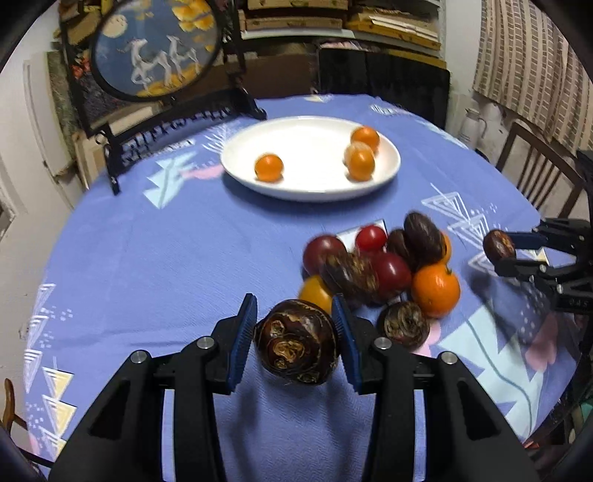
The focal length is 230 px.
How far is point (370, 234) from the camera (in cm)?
19.6
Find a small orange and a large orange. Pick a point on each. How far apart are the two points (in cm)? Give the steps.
Small orange: pixel (268, 166), depth ≈ 26.0 cm
Large orange: pixel (435, 285), depth ≈ 14.3 cm
Offset across the image ≈ 18.2 cm
Depth offset = 26.0 - 14.3 = 11.7 cm
Total distance = √(offset across the image² + depth offset²) = √(18.2² + 11.7²) = 21.6 cm
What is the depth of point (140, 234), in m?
0.24
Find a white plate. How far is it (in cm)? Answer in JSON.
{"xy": [310, 146], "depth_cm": 35.6}
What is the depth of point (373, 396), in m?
0.12
